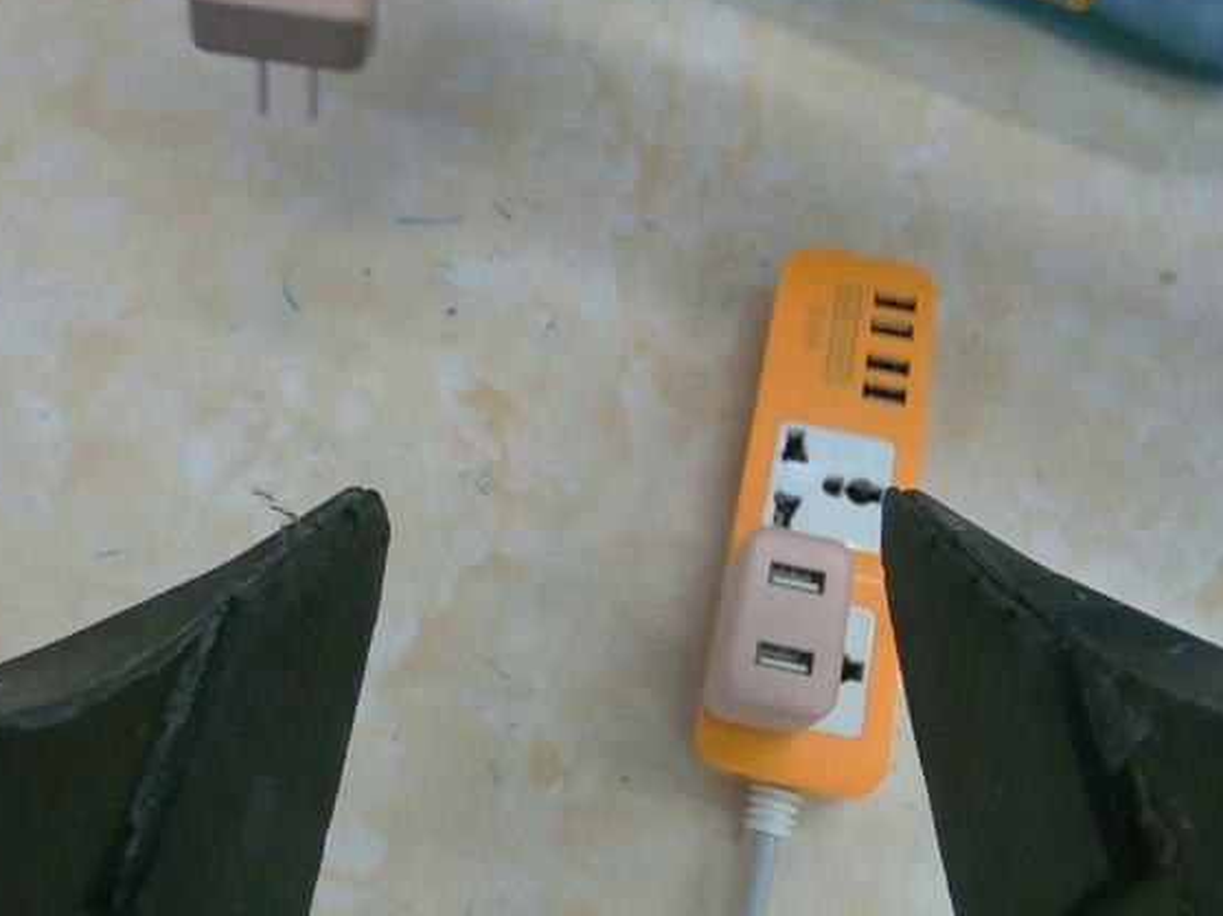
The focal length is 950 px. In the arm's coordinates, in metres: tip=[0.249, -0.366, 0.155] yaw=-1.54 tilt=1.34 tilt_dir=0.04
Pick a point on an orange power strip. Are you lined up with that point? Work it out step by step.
Orange power strip: pixel (838, 417)
Spot straight below the gripper: (657, 675)
Offset right in the picture ≈ 0.054 m
Offset up in the picture ≈ 0.066 m
Picture right, in the arm's axes = (cos(yaw), sin(yaw)) = (cos(-1.54), sin(-1.54)) = (0.031, -1.000)
Picture up, in the arm's axes = (-sin(yaw), cos(yaw)) = (1.000, 0.031)
Move = offset right × picture right + offset up × picture up = 0.054 × (0.031, -1.000) + 0.066 × (1.000, 0.031) = (0.068, -0.052) m
Goal = tip + move = (0.249, -0.366) + (0.068, -0.052) = (0.317, -0.418) m
Length of the move = √(0.068² + (-0.052)²) = 0.086 m
Lined up (within 0.02 m)? 0.086 ≥ 0.02, so no
